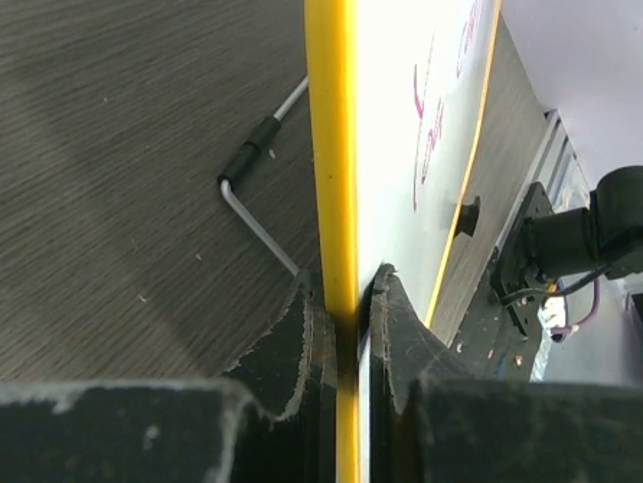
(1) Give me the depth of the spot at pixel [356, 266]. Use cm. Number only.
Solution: 10.6
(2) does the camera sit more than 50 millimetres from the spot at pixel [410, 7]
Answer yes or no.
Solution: yes
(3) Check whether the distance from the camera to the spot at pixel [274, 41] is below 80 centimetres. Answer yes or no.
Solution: yes
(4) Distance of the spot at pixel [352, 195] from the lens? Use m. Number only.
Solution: 0.095
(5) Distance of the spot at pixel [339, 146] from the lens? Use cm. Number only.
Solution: 8.8
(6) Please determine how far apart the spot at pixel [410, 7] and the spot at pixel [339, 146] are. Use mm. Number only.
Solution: 38
